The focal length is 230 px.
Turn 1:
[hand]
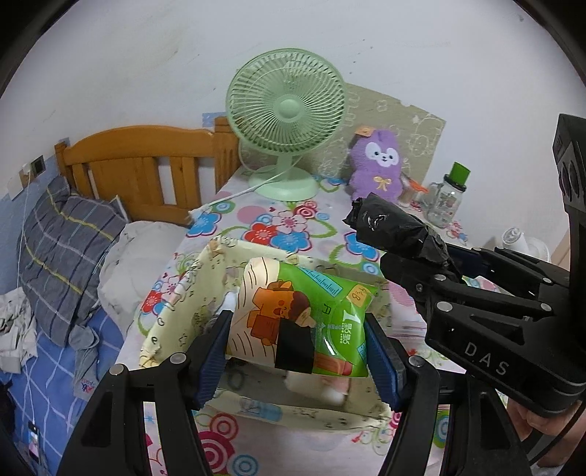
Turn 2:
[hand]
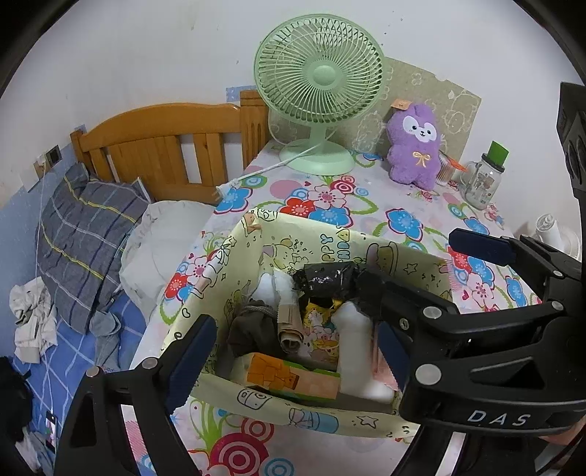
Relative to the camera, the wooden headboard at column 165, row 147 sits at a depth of 59.2 cm.
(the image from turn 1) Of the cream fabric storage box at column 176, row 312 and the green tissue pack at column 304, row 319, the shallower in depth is the green tissue pack.
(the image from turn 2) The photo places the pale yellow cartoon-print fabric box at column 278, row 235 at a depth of 21.3 cm.
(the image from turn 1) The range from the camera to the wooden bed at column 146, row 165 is 59.7 cm.
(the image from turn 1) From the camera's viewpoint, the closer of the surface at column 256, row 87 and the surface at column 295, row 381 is the surface at column 295, row 381.
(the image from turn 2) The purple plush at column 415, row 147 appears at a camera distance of 40.7 cm.
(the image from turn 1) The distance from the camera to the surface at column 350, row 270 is 23.0 cm.
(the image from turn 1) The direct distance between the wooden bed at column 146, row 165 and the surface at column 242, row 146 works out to 34.8 cm.
